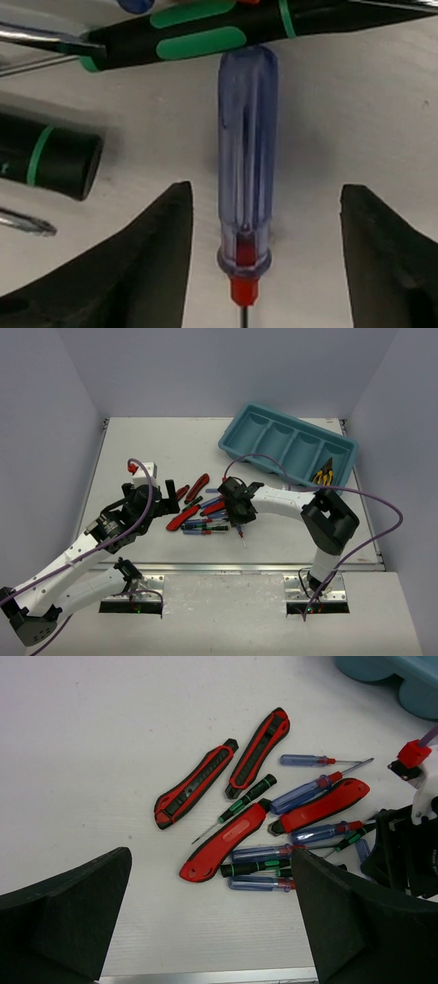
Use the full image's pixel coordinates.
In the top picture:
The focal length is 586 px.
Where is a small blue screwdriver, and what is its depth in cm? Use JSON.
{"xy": [248, 122], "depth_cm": 14.3}
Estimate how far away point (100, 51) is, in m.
0.134
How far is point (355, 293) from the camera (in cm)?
12.9
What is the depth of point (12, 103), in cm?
15.2
